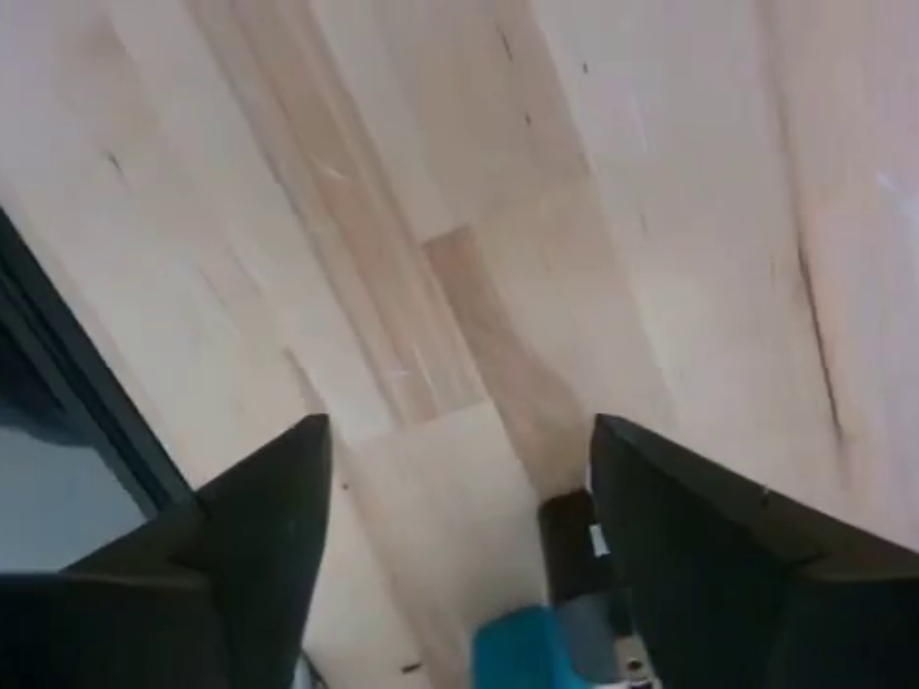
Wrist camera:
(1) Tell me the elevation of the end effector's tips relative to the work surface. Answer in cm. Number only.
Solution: 5.8
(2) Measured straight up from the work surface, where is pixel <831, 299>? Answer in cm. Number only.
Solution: 0.0
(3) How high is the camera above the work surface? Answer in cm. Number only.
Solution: 15.1
